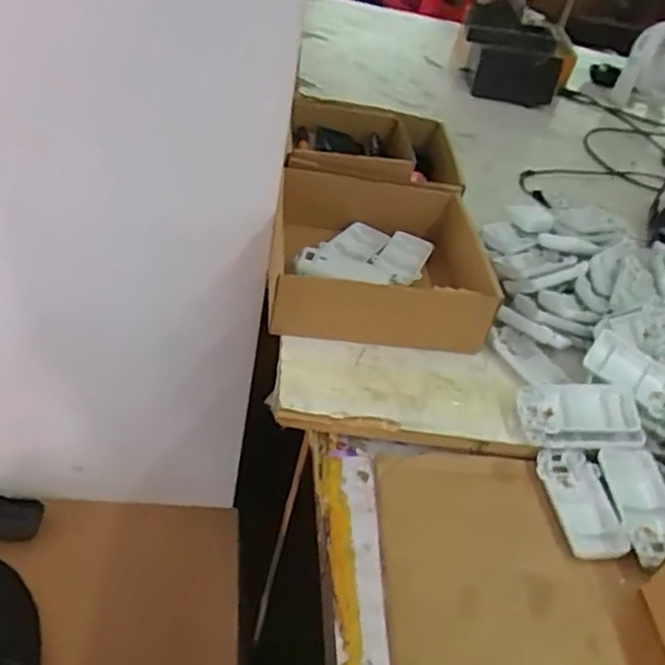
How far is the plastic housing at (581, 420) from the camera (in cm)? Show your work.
Edge pixels: (517, 415), (639, 415)
Actual size ≈ 10.4 cm
Apparent size = 639 − 517 = 122 px
Focal length ≈ 680 px
Distance = focal length × actual size ÷ apparent size = 680 × 10.4 ÷ 122 = 58.0 cm
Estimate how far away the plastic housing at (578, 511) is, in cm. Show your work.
Edge pixels: (558, 450), (606, 559)
Actual size ≈ 9.4 cm
Apparent size = √((606 − 558)² + (559 − 450)²) = 119 px
Distance = focal length × actual size ÷ apparent size = 680 × 9.4 ÷ 119 = 53.7 cm
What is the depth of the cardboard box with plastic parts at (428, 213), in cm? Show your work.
Edge pixels: (267, 293), (501, 293)
Actual size ≈ 23.6 cm
Apparent size = 501 − 267 = 234 px
Distance = focal length × actual size ÷ apparent size = 680 × 23.6 ÷ 234 = 68.6 cm
